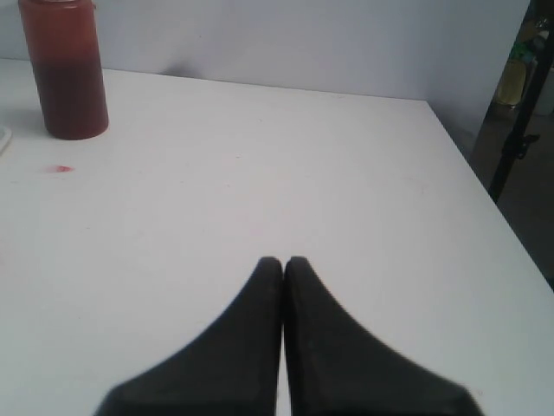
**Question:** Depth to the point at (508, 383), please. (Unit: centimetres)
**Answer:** 30.4 centimetres.

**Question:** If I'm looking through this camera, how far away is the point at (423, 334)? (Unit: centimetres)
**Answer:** 33.2 centimetres.

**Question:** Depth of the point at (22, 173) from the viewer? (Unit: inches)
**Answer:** 17.5 inches.

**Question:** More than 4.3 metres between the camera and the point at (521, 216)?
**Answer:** No.

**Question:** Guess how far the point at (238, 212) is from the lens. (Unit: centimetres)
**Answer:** 43.2 centimetres.

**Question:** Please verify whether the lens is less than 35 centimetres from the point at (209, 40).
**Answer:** No.

